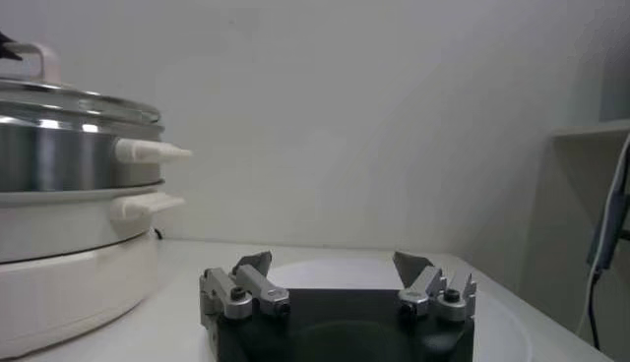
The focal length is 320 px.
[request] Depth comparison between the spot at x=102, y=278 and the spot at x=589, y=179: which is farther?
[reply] the spot at x=589, y=179
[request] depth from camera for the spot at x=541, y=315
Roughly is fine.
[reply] approximately 429 millimeters
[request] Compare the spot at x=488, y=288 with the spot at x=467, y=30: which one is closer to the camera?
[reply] the spot at x=488, y=288
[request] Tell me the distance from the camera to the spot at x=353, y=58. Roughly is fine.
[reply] approximately 670 millimeters
